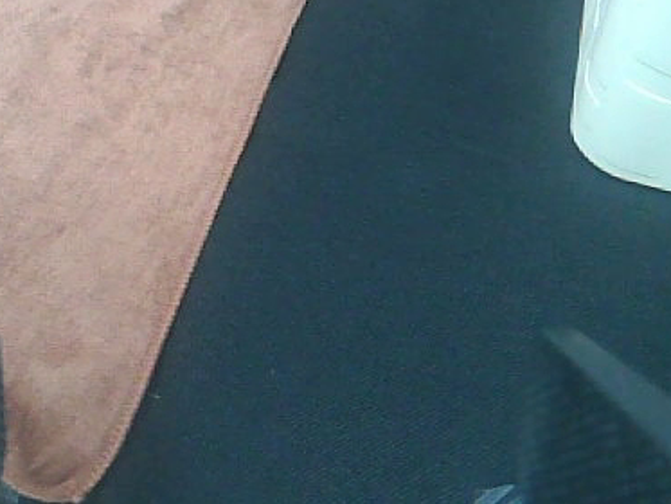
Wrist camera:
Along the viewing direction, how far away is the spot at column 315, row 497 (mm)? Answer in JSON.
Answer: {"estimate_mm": 364}
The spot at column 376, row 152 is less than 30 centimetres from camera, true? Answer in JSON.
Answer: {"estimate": false}
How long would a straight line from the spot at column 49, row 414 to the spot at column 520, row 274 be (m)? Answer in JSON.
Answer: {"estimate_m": 0.219}
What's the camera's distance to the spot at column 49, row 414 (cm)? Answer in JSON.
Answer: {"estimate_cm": 37.1}
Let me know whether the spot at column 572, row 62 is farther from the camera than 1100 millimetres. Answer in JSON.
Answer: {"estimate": false}
